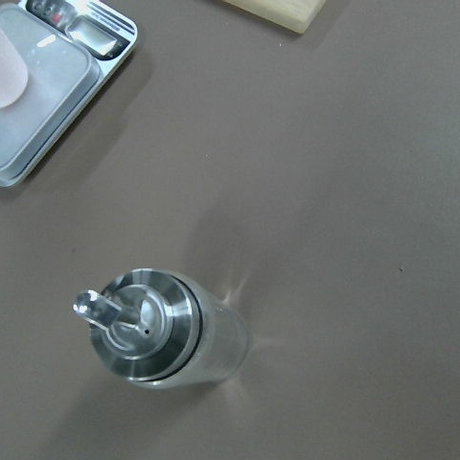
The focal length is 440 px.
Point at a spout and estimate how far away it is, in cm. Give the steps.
Position in the image: (93, 307)
Edges: (98, 327), (112, 300)
Size in pixels = √((112 - 98)² + (327 - 300)²) = 30 px
True size ≈ 1.1 cm
Distance = focal length · true size / size in pixels = 440 · 1.1 / 30 = 16.1 cm
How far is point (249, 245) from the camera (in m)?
0.37
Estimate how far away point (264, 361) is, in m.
0.35
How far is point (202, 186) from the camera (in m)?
0.40
